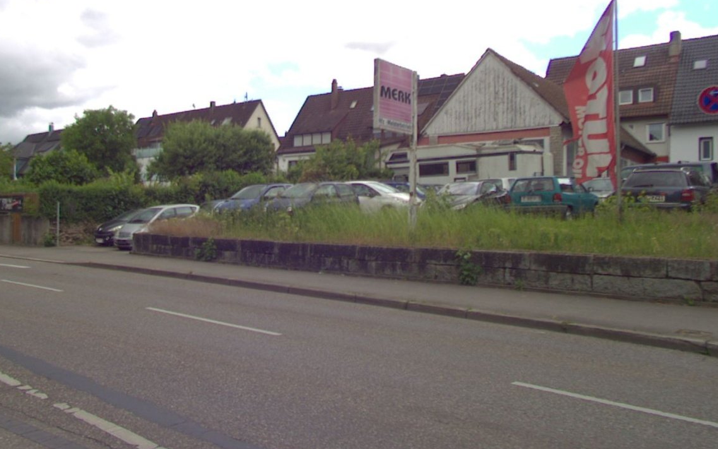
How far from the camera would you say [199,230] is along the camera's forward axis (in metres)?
17.7

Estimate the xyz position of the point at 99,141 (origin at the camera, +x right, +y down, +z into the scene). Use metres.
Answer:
(-26.82, -8.26, 61.92)

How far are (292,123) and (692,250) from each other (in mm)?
52063

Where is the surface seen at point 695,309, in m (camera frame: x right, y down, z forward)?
(4.68, 1.14, 9.72)

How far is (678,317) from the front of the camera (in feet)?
29.8

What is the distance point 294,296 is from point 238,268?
4240mm

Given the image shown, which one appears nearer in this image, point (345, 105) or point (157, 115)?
point (345, 105)

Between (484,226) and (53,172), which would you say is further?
(53,172)

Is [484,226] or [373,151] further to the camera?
[373,151]

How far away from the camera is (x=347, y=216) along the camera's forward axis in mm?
15920

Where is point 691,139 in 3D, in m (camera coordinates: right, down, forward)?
(20.65, -5.30, 42.93)

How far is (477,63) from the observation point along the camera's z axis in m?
31.1

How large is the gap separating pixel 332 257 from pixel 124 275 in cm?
514

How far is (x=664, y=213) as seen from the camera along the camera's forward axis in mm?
14163

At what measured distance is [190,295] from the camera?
11.0 m

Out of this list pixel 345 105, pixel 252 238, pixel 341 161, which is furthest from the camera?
pixel 345 105

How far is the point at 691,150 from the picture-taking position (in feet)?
141

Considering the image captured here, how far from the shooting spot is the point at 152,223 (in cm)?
1942

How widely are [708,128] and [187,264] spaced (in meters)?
37.6

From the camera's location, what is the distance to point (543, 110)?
29583mm

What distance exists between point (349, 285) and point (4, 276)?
843 cm

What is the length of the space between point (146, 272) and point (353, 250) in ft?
17.0

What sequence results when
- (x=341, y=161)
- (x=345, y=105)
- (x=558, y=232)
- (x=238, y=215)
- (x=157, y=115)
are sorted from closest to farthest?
(x=558, y=232), (x=238, y=215), (x=341, y=161), (x=345, y=105), (x=157, y=115)
